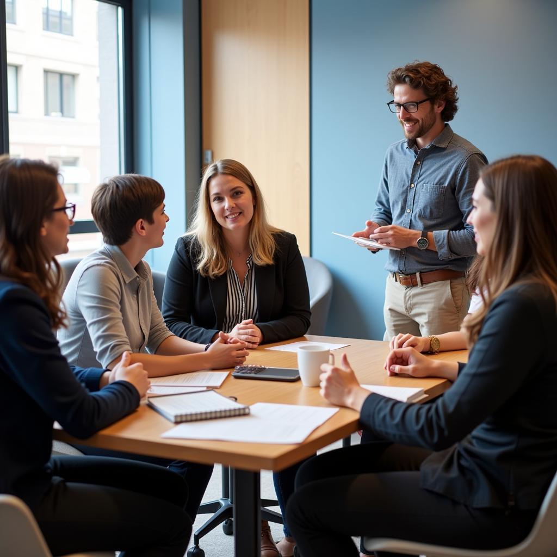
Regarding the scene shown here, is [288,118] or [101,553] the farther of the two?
[288,118]

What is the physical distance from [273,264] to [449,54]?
1875 millimetres

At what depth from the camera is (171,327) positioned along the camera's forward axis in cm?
252

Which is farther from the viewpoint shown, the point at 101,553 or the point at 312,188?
the point at 312,188

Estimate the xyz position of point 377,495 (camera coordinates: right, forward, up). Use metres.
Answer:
(0.20, 1.46, -0.45)

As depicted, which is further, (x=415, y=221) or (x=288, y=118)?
(x=288, y=118)

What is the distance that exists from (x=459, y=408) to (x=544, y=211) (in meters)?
0.42

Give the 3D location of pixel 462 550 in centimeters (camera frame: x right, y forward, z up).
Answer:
(36, 139, -54)

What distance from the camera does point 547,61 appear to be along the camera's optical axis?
3.52 metres

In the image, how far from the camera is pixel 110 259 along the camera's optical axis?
207 cm

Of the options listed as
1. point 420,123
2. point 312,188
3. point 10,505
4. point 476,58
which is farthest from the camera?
point 312,188

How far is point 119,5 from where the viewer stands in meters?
4.70

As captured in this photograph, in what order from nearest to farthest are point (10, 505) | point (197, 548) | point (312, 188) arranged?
point (10, 505) → point (197, 548) → point (312, 188)

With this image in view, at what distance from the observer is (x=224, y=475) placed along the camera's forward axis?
8.72ft

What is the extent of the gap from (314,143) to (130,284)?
8.08 ft

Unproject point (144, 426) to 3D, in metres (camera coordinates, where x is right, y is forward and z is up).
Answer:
(-0.28, 1.48, -0.31)

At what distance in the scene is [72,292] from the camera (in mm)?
2016

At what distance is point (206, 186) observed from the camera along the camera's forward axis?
2.69 metres

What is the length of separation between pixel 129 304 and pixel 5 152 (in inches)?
95.6

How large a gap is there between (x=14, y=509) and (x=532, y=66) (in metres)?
3.29

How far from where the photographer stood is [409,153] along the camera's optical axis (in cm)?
313

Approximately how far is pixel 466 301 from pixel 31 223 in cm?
206

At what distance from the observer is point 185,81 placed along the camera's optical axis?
463 centimetres
